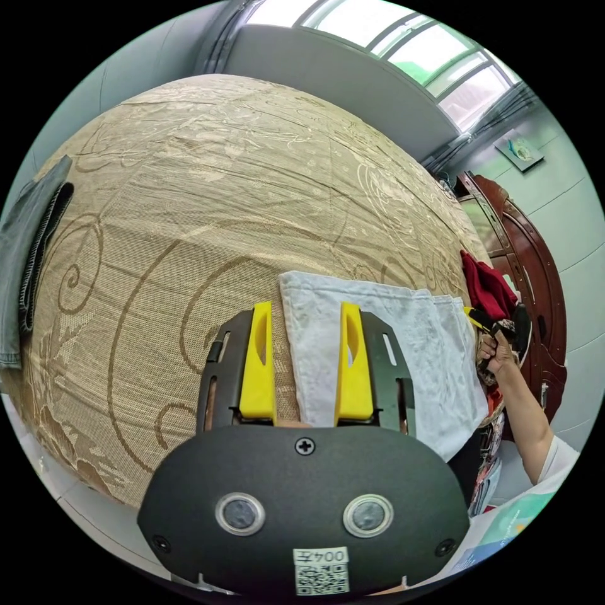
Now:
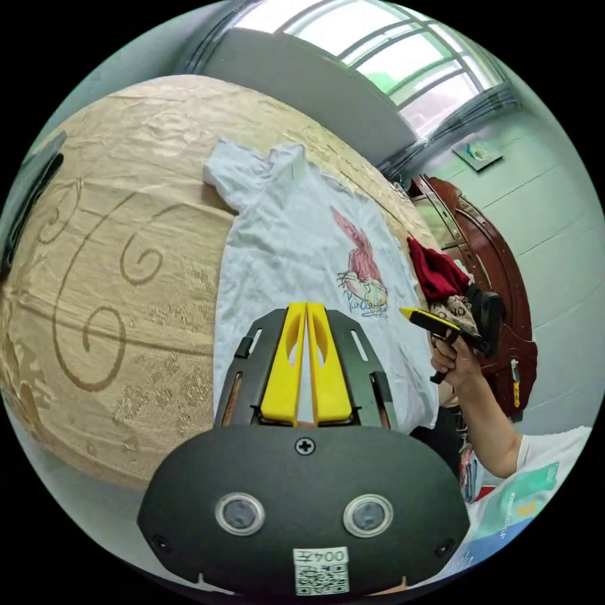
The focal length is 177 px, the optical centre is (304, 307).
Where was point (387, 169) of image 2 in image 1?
[431, 164]
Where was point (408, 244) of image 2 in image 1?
[461, 258]
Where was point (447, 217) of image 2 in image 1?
[495, 222]
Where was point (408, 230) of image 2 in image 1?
[460, 240]
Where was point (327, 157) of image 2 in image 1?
[379, 161]
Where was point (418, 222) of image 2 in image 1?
[466, 227]
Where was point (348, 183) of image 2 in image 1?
[402, 190]
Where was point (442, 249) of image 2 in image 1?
[490, 259]
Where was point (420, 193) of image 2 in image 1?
[466, 192]
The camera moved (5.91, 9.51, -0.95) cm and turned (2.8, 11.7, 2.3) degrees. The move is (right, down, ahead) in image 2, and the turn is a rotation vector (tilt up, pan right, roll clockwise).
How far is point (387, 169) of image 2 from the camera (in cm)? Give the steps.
Same point in image 1: (431, 164)
Lens distortion: too large to triangulate
Depth ≈ 166.6 cm
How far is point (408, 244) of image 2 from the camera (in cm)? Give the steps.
Same point in image 1: (461, 258)
Lens distortion: too large to triangulate
Depth ≈ 77.5 cm
